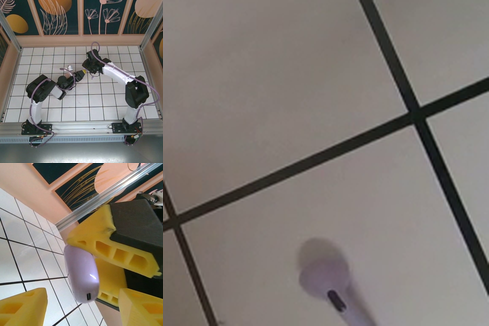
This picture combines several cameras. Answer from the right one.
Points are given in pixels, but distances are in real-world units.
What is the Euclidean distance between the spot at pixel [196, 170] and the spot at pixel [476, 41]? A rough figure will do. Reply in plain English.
That's roughly 11 centimeters.
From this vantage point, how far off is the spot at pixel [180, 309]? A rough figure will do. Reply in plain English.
I'd say 26 centimeters.
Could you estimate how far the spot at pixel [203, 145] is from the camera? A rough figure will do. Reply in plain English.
About 25 centimeters from the camera.
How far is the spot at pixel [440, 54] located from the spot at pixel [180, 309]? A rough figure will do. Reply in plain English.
approx 13 centimeters
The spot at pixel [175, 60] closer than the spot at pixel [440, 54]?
No
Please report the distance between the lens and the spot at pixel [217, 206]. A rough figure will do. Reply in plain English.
Approximately 25 centimeters.
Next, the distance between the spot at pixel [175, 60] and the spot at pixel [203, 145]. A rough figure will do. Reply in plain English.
My estimate is 3 centimeters.
